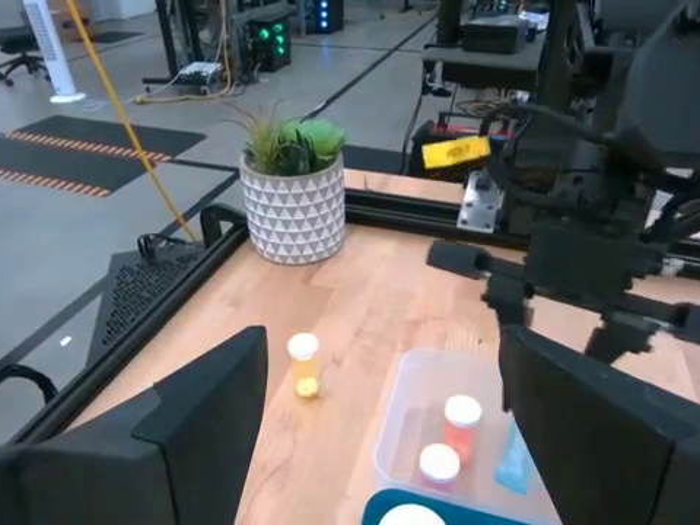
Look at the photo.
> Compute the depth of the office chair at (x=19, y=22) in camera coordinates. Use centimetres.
Approx. 392 cm
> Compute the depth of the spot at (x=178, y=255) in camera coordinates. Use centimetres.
Approx. 108 cm
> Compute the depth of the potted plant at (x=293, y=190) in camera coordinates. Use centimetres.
Approx. 55 cm
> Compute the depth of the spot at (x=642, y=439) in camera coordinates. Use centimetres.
Approx. 6 cm
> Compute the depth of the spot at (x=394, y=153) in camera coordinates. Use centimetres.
Approx. 302 cm
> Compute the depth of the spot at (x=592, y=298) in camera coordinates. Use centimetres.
Approx. 26 cm
